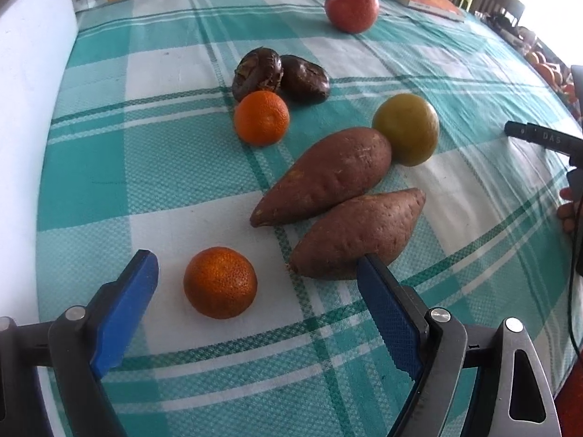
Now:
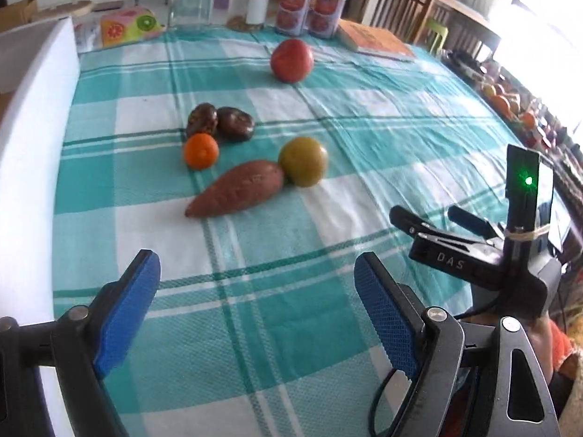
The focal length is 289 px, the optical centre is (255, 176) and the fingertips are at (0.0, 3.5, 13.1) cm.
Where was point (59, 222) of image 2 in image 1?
[44, 244]
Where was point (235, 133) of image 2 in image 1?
[306, 91]
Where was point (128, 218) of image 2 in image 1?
[153, 235]
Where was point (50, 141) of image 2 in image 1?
[30, 117]
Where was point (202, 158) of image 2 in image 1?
[266, 127]
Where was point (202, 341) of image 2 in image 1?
[297, 429]
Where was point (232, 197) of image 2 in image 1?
[332, 186]
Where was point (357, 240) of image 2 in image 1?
[477, 243]
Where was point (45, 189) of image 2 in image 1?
[22, 190]
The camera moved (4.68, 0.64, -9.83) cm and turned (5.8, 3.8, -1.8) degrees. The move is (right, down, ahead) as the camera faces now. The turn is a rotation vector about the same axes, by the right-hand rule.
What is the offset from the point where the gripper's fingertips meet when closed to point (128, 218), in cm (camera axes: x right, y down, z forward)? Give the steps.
Match in image 1: (153, 235)
Lens distortion: small
Corrected for the turn = (153, 235) rotated by (-5.8, -3.8, 1.8) degrees = (125, 265)
Disparity in y = 265 − 218 = 47 px
Pixels from centre = 265 − 176 = 89 px
Depth = (focal length × move down − pixels from centre × move ahead) ÷ disparity = (289 × 0.64 − 89 × (-9.83)) ÷ 47 = (184.96 − (-874.87)) ÷ 47 = 1059.83 ÷ 47 = 22.5 cm
Right of the camera ≈ -10.7 cm
Down from the camera ≈ 3.6 cm
Offset = (right, down, depth) − fingertips = (-10.7, 3.6, 22.5) − (0.0, 3.5, 13.1) = (-10.7, 0.1, 9.4) cm
Between the fingers? no
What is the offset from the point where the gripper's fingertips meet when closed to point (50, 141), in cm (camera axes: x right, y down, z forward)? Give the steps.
Match in image 1: (30, 117)
Lens distortion: significant, but it mostly cancels in the depth
Corrected for the turn = (30, 117) rotated by (-5.8, -3.8, 1.8) degrees = (3, 137)
Disparity in x = 3 − 50 = -47 px
Pixels from centre = 3 − 255 = -252 px
Depth = (focal length × move right − pixels from centre × move ahead) ÷ disparity = (289 × 4.68 − (-252) × (-9.83)) ÷ (-47) = (1352.52 − 2477.16) ÷ (-47) = -1124.64 ÷ (-47) = 23.9 cm
Right of the camera ≈ -20.8 cm
Down from the camera ≈ -3.6 cm
Offset = (right, down, depth) − fingertips = (-20.8, -3.6, 23.9) − (0.0, 3.5, 13.1) = (-20.8, -7.1, 10.8) cm
Between the fingers? no
